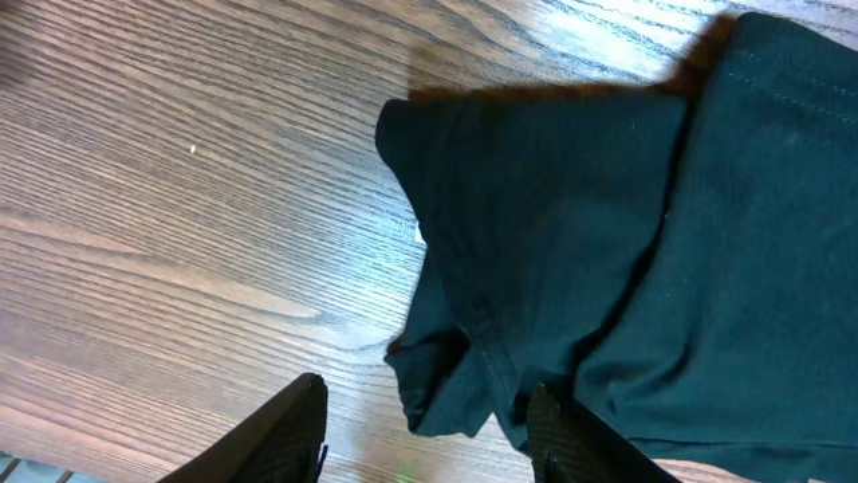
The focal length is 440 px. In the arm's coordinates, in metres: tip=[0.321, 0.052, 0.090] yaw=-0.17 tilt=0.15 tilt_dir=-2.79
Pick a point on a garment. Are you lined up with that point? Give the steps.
Garment: pixel (638, 216)
Going straight down, the gripper lands at: (460, 205)
Error right in the picture ≈ 0.070 m
Error up in the picture ≈ 0.002 m
Picture right, in the arm's axes = (cos(yaw), sin(yaw)) = (cos(-0.17), sin(-0.17)) = (0.986, -0.169)
Picture up, in the arm's axes = (-sin(yaw), cos(yaw)) = (0.169, 0.986)
Move = error right × picture right + error up × picture up = 0.070 × (0.986, -0.169) + 0.002 × (0.169, 0.986) = (0.069, -0.010) m
New position = tip + move = (0.321, 0.052) + (0.069, -0.010) = (0.390, 0.042) m
Length of the move = √(0.069² + (-0.010)²) = 0.070 m
Lined up (within 0.02 m)? 0.070 ≥ 0.02, so no
